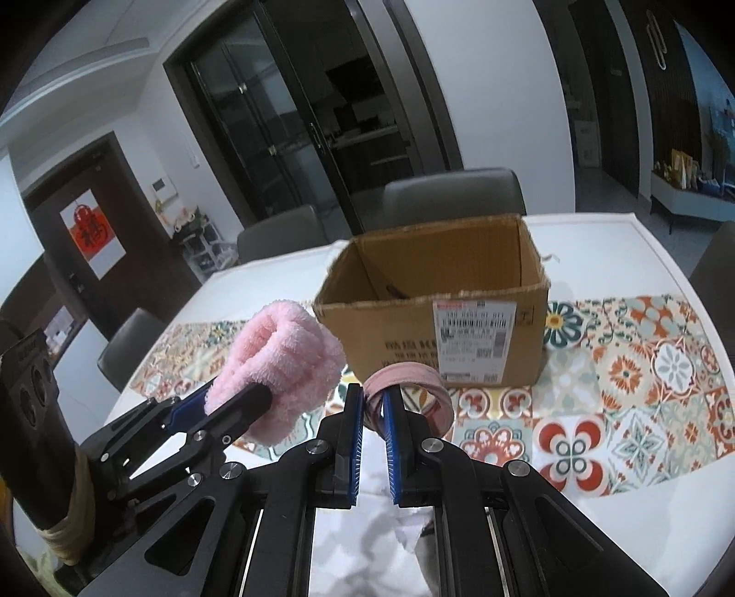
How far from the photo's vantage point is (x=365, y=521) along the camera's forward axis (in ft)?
0.80

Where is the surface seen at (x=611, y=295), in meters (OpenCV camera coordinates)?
(0.378, -0.034, 0.327)

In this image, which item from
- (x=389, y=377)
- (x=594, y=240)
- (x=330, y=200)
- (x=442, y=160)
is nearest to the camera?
(x=389, y=377)

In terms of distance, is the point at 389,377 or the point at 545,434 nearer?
the point at 389,377

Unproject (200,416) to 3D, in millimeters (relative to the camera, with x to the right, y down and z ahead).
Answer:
(-100, 58, 136)

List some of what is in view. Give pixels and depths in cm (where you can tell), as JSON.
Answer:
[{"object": "white shipping label", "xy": [473, 340], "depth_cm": 25.9}, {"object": "open cardboard box", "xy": [441, 322], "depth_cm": 25.3}, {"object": "patterned cloth", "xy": [643, 368]}]

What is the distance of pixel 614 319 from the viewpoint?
11.73 inches

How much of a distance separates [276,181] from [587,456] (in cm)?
202.3

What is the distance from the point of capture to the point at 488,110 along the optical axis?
96.8 cm

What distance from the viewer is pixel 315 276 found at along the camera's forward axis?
2.220 feet

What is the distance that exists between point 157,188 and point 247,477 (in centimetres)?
252.2

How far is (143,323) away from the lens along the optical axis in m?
0.93

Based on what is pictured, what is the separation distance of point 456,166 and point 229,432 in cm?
146.9

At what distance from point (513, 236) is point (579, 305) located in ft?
0.54

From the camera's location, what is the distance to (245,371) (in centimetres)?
13.6

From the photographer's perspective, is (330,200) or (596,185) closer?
(330,200)

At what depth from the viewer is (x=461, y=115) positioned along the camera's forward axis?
1029 mm

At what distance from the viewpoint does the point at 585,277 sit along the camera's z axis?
37.5 cm
